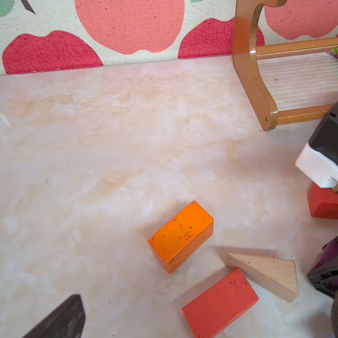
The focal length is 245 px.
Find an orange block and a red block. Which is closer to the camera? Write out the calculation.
Orange block: pixel (181, 235), depth: about 22.8 cm
Red block: pixel (219, 305), depth: about 20.5 cm
Depths: 20.5 < 22.8
Closer: red block
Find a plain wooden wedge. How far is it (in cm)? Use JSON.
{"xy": [265, 273], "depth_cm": 20.8}
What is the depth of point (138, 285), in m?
0.23
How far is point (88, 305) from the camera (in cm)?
22.1
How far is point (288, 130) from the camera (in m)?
0.35
